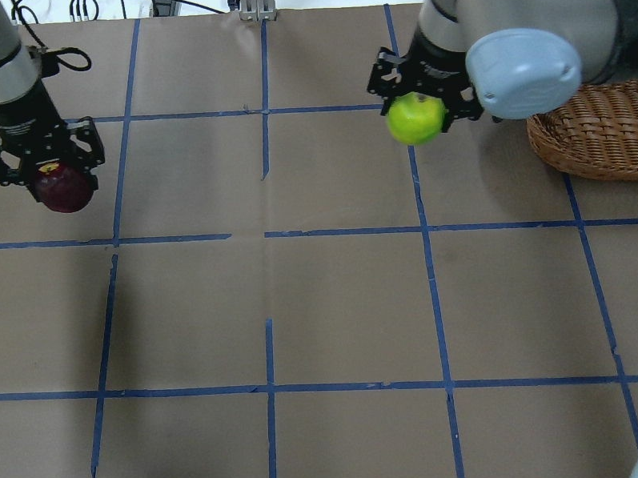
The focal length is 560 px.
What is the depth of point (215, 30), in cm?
106.6
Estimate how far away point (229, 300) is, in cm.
84.1
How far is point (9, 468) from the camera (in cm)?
75.9
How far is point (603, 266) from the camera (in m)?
0.83
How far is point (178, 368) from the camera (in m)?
0.80
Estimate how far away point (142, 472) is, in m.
0.75
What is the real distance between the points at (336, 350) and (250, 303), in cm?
14.4
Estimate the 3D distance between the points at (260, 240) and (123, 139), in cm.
31.5
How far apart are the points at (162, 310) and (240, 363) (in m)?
0.14
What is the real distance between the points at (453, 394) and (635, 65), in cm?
50.0
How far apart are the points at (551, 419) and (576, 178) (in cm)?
38.9
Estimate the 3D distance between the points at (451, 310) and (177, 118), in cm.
55.8
